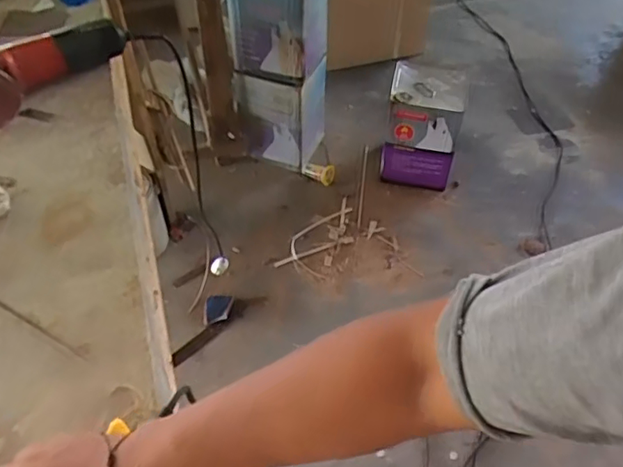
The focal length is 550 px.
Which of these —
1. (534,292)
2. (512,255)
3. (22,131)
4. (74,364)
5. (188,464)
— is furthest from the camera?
(512,255)

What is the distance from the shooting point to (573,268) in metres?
0.267

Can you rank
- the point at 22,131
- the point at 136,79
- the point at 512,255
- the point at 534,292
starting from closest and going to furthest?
the point at 534,292 → the point at 22,131 → the point at 136,79 → the point at 512,255

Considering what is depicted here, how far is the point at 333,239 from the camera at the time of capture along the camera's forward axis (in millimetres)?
1732

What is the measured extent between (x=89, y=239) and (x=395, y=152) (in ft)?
4.084

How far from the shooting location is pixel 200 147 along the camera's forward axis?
1.913m

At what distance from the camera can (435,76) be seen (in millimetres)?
1700

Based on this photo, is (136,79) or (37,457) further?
(136,79)

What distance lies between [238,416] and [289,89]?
1.427 meters

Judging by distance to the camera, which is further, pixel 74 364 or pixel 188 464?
pixel 74 364

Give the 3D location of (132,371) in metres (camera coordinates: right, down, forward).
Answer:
(-0.175, 0.136, 0.564)

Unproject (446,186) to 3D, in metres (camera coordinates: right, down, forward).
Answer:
(0.476, -0.164, 1.893)

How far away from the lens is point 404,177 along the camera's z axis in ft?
5.976

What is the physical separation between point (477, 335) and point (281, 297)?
130.1 centimetres

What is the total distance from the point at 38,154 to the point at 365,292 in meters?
1.015

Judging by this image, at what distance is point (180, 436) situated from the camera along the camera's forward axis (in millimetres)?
385

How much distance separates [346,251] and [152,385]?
119.0cm

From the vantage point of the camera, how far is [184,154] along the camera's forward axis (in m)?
1.641

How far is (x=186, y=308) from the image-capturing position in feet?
5.073

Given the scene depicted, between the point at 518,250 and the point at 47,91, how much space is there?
52.30 inches

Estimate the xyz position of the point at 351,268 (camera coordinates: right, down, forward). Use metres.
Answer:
(0.120, 0.103, 1.635)

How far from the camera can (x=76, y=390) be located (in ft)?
1.835

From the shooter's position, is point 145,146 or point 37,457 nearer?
point 37,457
